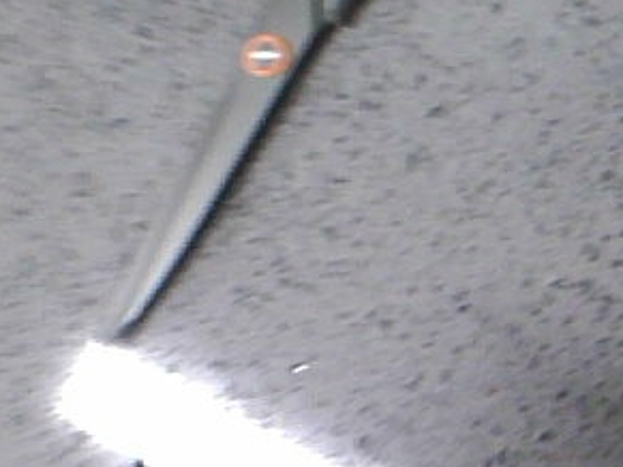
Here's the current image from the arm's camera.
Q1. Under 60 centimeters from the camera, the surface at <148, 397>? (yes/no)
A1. Yes.

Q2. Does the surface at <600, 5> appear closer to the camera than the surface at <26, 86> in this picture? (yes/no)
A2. Yes.

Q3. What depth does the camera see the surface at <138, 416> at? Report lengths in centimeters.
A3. 26.3

